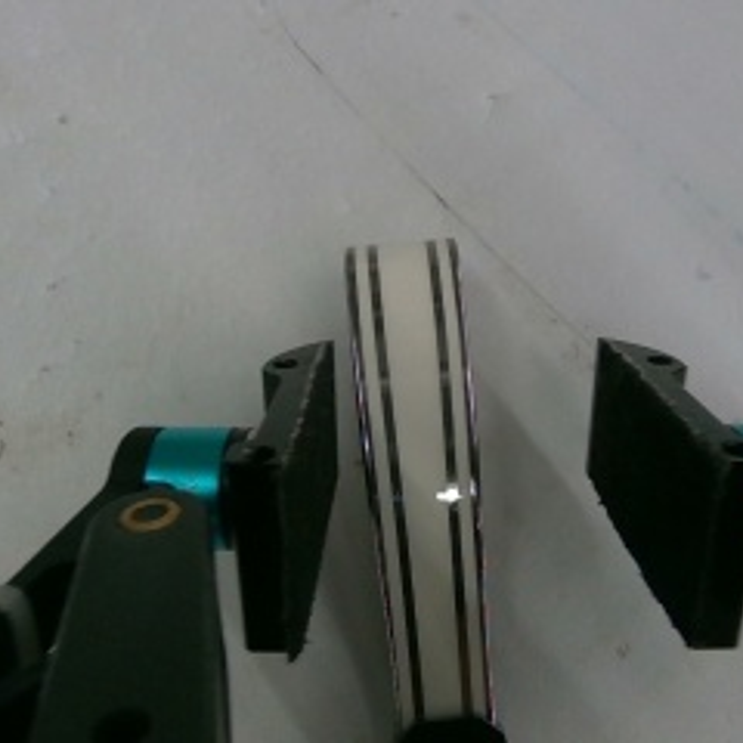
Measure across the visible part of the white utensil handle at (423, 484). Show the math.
Physical size ≈ 1.6 cm
Opposite edges: (371, 490), (479, 479)
Size in pixels = √((479 − 371)² + (490 − 479)²) = 109 px
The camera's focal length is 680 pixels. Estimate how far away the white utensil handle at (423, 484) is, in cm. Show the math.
Depth = focal length × physical size ÷ size in pixels = 680 × 1.6 ÷ 109 = 10.0 cm
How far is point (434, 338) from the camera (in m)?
0.10
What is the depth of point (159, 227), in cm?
12.7
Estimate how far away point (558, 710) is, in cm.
10.3
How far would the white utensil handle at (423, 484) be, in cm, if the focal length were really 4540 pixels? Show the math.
Depth = focal length × physical size ÷ size in pixels = 4540 × 1.6 ÷ 109 = 66.6 cm
